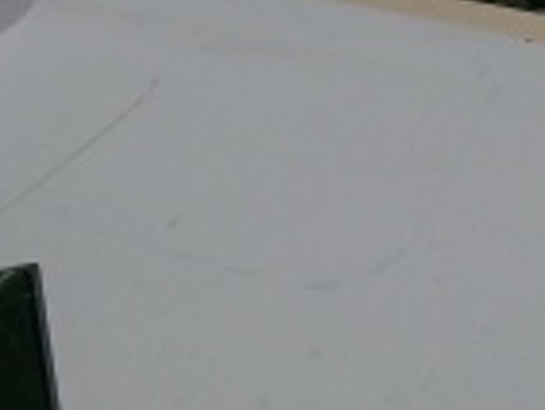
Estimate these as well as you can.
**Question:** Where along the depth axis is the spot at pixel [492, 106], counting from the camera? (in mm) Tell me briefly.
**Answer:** That's 340 mm.

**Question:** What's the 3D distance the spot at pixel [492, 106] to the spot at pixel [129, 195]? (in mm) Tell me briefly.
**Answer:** Best guess: 150 mm.

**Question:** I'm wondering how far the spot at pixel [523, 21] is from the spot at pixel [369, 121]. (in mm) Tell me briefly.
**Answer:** Roughly 147 mm in a straight line.

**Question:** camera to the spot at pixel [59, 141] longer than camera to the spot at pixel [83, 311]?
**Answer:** Yes.

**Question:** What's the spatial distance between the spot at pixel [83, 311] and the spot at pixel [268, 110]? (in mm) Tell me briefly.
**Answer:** About 126 mm apart.

